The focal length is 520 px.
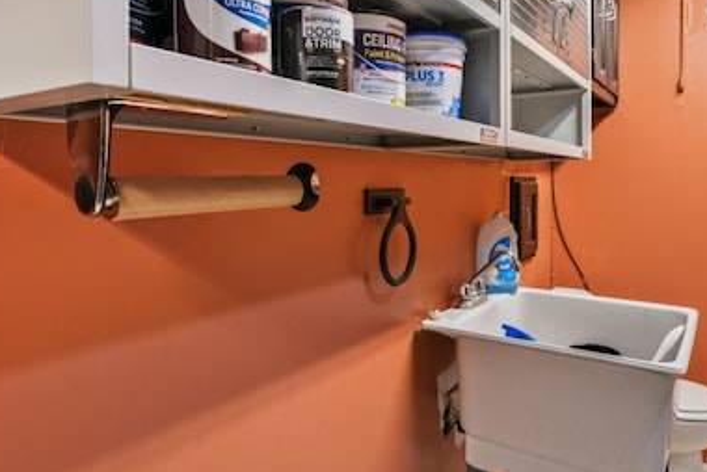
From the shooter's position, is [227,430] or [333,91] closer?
[333,91]

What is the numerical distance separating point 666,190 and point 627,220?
0.72ft

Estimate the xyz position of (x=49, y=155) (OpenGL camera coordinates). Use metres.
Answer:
(-0.36, 0.10, -0.64)

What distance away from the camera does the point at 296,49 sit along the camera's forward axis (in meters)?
0.67

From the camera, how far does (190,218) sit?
0.81m

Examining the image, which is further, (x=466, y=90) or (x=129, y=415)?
(x=466, y=90)

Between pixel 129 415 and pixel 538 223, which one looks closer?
pixel 129 415

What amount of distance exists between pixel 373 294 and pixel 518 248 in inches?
38.8

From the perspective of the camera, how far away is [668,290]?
233 centimetres

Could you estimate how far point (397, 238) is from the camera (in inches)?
53.2

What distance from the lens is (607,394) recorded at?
1222 mm

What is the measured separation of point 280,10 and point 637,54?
2223 millimetres

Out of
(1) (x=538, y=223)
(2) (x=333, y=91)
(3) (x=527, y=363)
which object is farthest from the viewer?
(1) (x=538, y=223)

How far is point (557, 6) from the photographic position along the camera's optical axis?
4.74 feet

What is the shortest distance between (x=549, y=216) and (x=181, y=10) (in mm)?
2362

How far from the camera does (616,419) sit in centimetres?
122

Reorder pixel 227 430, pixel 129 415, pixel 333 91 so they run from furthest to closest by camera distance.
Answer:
pixel 227 430, pixel 129 415, pixel 333 91

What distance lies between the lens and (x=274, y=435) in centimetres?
99

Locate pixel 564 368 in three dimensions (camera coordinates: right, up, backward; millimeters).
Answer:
(527, -325, -1271)

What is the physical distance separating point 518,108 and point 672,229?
3.36ft

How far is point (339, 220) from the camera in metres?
1.13

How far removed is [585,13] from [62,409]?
189cm

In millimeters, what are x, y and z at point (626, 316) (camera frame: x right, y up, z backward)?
(929, -270, -1712)
